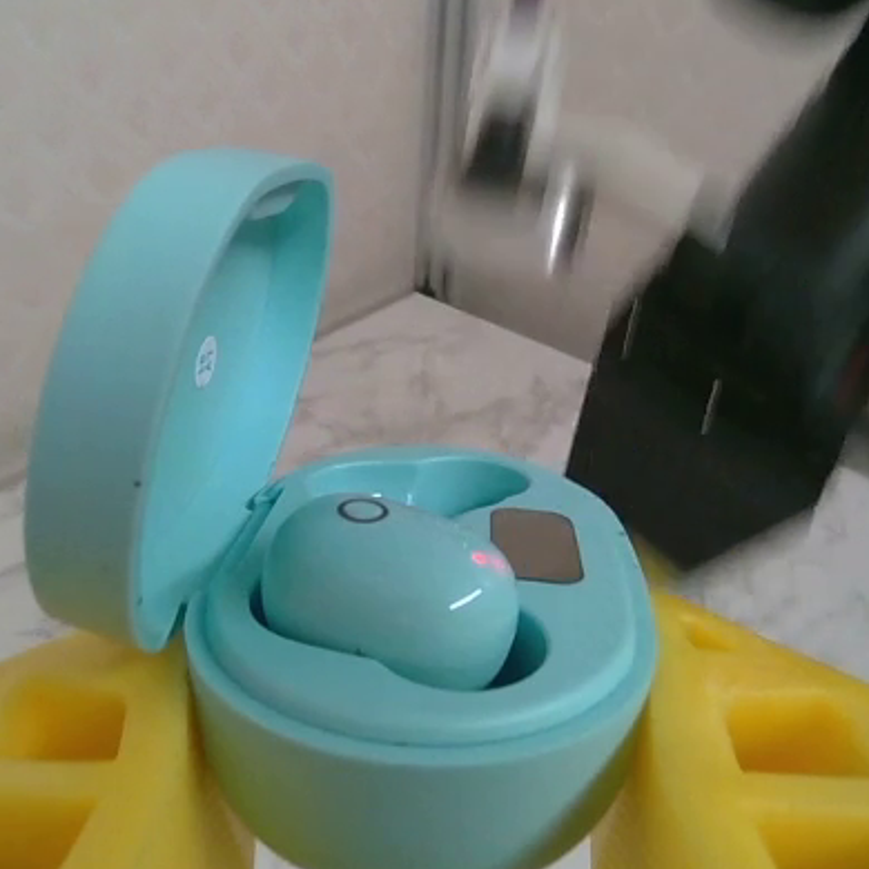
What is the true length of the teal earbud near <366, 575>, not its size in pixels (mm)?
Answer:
around 20 mm
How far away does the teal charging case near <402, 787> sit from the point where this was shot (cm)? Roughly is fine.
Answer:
around 6 cm
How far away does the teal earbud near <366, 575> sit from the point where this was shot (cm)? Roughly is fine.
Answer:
around 7 cm
